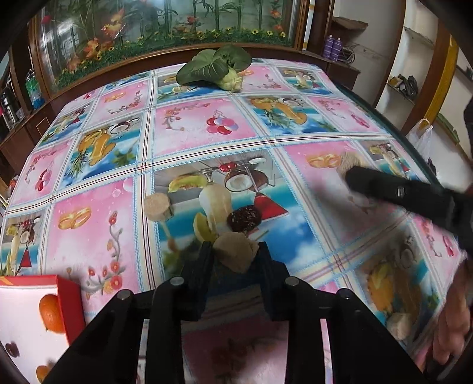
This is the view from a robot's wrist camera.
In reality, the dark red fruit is 1 in wide.
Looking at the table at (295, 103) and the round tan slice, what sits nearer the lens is the round tan slice.
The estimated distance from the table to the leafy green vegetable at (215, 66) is 6 in.
